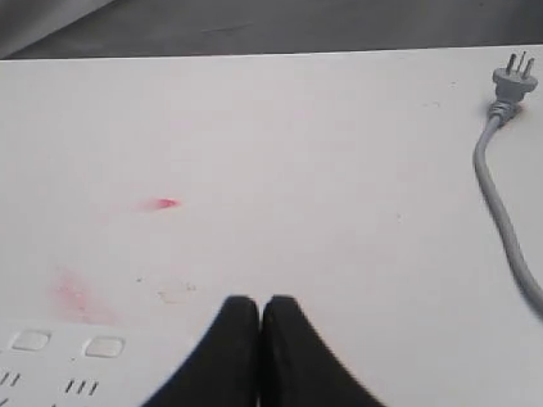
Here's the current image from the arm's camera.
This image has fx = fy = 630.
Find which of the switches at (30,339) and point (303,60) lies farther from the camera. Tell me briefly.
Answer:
It would be point (303,60).
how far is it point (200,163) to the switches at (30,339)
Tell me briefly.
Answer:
About 21.7 cm apart.
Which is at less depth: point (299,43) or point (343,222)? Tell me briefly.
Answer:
It looks like point (343,222) is nearer.
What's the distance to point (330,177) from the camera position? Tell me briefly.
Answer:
That's 47.4 cm.
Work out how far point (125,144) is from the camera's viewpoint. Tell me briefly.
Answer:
The depth is 55.4 cm.
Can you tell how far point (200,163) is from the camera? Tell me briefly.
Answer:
About 51.3 cm.
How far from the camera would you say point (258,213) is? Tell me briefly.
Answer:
Its depth is about 44.5 cm.
